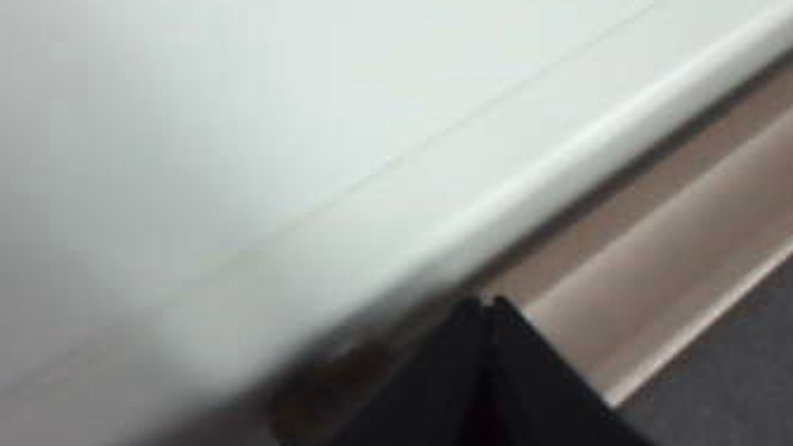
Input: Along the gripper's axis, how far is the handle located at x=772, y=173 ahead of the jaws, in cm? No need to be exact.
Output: The handle located at x=772, y=173: 5 cm.
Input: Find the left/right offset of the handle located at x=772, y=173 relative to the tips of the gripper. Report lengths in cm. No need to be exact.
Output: 4 cm to the right or so.
